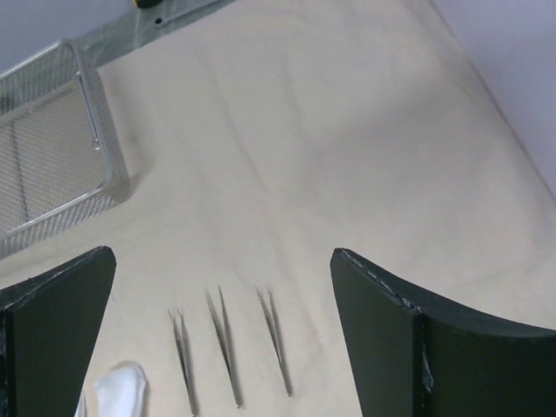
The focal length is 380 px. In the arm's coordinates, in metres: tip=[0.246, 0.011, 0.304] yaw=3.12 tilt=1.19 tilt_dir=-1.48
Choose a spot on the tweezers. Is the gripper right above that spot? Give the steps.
Tweezers: at (269, 309)
Going straight down, the gripper lands at: (306, 302)
Error right in the picture ~ -0.042 m
Error up in the picture ~ -0.007 m
Picture right, in the arm's axes = (cos(yaw), sin(yaw)) = (cos(3.12), sin(3.12)) = (-1.000, 0.022)
Picture up, in the arm's axes = (-sin(yaw), cos(yaw)) = (-0.022, -1.000)
Move = error right * picture right + error up * picture up = -0.042 * (-1.000, 0.022) + (-0.007) * (-0.022, -1.000) = (0.042, 0.006) m
New position = tip + move = (0.246, 0.011) + (0.042, 0.006) = (0.288, 0.017) m
Length of the move = sqrt(0.042**2 + 0.006**2) = 0.042 m
Lined up (within 0.02 m)? 0.042 >= 0.02, so no
